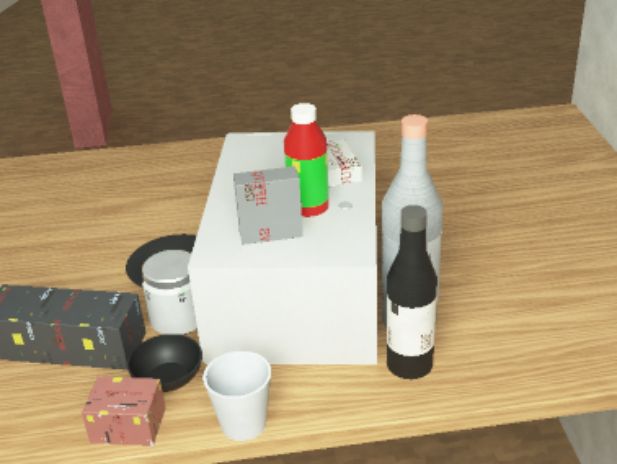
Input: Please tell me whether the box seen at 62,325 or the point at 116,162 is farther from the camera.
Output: The point at 116,162.
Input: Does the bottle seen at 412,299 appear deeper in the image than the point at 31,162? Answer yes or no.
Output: No.
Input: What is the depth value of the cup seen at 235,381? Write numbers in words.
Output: One hundred two centimetres.
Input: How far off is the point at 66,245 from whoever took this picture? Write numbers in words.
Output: One hundred thirty-five centimetres.
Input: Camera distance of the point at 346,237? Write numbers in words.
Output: One hundred six centimetres.
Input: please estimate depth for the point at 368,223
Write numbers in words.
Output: One hundred eight centimetres.
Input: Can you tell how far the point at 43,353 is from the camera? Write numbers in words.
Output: One hundred eleven centimetres.
